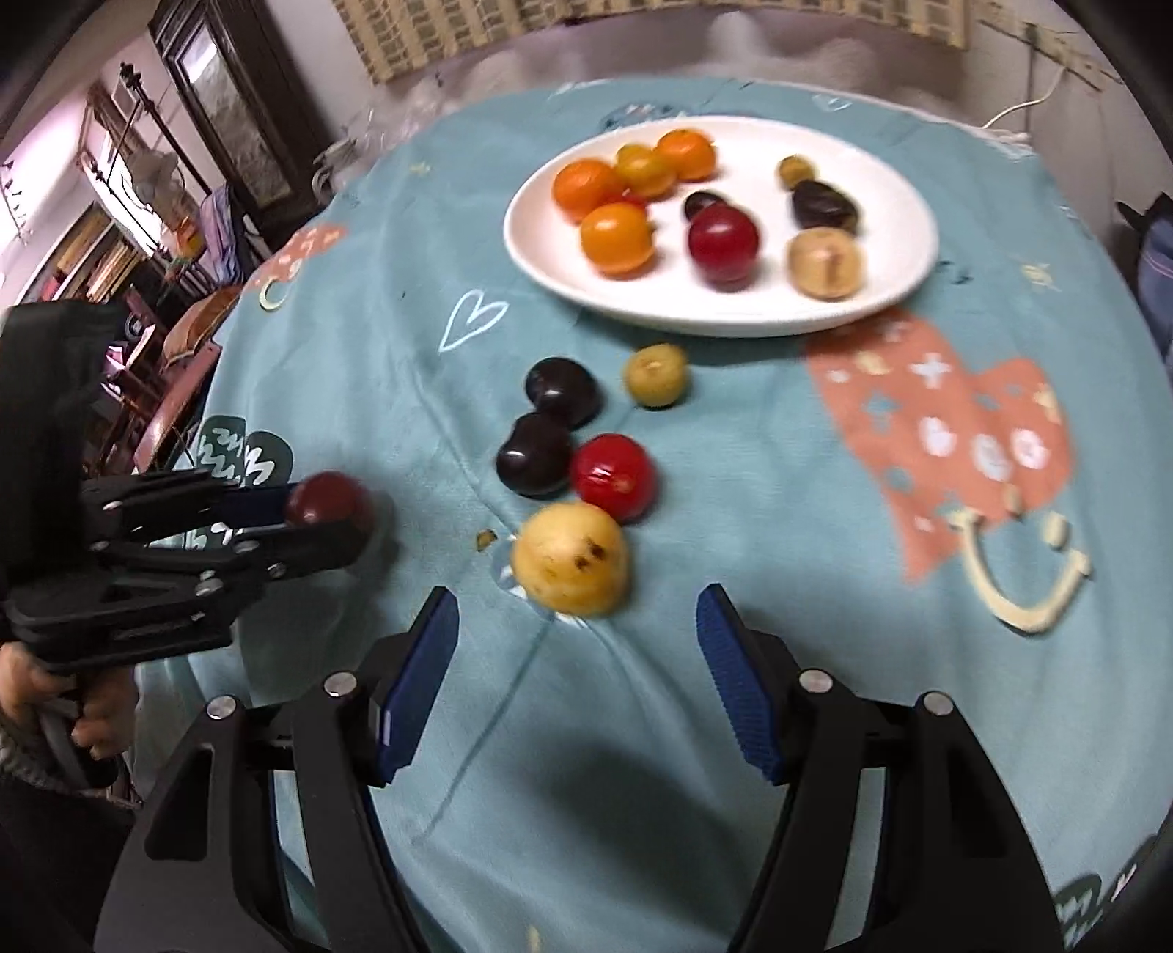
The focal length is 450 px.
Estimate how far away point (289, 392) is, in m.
0.270
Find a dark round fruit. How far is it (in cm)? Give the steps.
Position in the image: (559, 385)
Opposite edges: (529, 371), (599, 409)
Apparent size = √((599 - 529)² + (409 - 371)²) = 80 px
Actual size ≈ 3.4 cm
Distance from the camera = focal length × actual size / apparent size = 450 × 3.4 / 80 = 19.1 cm
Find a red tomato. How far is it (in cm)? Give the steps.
Position in the image: (613, 471)
Opposite edges: (577, 452), (654, 498)
Apparent size = √((654 - 577)² + (498 - 452)²) = 90 px
Actual size ≈ 3.1 cm
Distance from the camera = focal length × actual size / apparent size = 450 × 3.1 / 90 = 15.5 cm
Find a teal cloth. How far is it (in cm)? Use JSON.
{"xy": [580, 795], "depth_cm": 12.4}
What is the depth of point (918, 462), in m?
0.143
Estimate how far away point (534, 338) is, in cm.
22.6
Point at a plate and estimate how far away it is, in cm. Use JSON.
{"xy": [669, 295], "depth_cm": 21.1}
